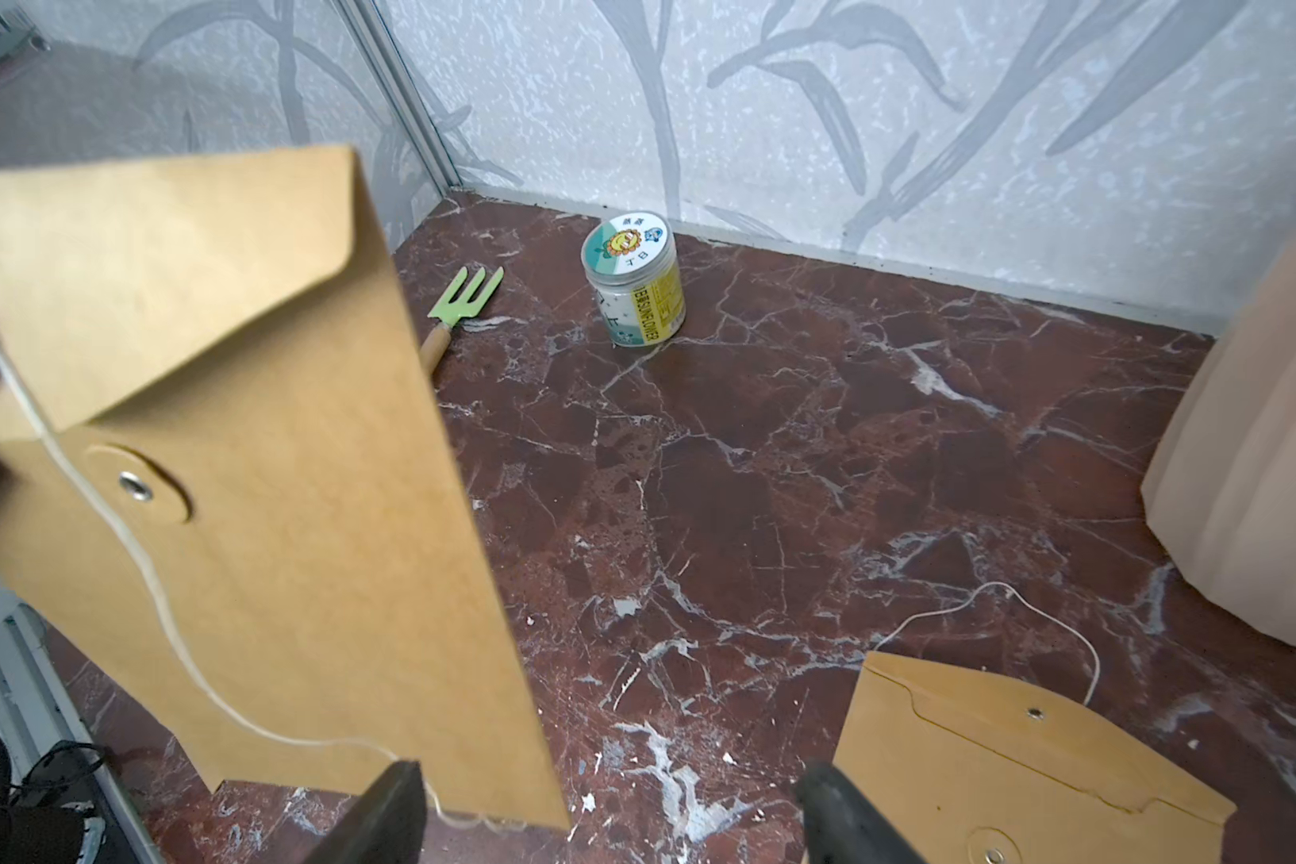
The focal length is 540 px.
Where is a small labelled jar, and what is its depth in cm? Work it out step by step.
Position in the image: (627, 249)
Edges: (594, 288), (678, 271)
Span in pixels = sqrt((678 - 594)^2 + (288 - 271)^2) = 86 px
Real span: about 7.6 cm
Distance from the camera = focal length * real span / span in pixels = 540 * 7.6 / 86 = 47.7 cm
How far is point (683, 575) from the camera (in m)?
0.408
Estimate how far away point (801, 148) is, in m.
0.497
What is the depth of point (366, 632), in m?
0.151
